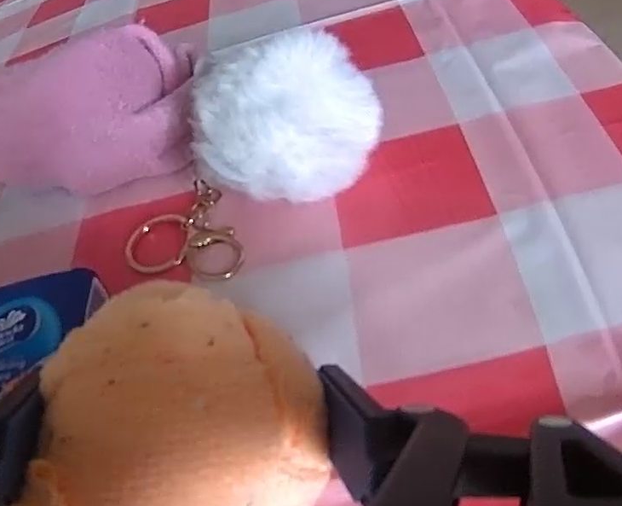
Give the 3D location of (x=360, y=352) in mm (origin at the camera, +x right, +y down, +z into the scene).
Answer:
(16, 30, 193)

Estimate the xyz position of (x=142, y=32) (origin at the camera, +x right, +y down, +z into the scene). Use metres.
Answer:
(-0.072, -0.098, 0.263)

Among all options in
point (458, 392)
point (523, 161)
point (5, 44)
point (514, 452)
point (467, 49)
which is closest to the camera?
point (514, 452)

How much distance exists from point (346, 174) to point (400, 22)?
0.436 feet

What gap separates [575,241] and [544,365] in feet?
0.16

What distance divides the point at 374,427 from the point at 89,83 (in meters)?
0.20

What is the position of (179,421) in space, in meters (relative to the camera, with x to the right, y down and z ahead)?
(-0.023, 0.031, 0.113)

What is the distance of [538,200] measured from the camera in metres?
0.22

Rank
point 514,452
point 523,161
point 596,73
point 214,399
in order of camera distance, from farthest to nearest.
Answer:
point 596,73 → point 523,161 → point 214,399 → point 514,452

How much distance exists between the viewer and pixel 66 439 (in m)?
0.11

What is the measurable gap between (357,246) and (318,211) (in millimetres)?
25

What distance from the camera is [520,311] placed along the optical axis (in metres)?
0.19

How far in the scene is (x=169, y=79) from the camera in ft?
0.86

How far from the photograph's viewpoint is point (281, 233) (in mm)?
236

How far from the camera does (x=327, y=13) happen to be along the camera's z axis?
346 mm

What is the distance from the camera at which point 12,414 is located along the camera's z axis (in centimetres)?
9.9

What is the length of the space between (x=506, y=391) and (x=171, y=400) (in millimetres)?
101

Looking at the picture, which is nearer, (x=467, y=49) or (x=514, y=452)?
(x=514, y=452)

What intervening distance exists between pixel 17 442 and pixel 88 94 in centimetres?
17.8

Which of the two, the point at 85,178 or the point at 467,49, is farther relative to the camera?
the point at 467,49

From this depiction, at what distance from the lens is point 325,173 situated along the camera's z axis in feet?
0.74

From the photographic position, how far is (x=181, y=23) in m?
0.39
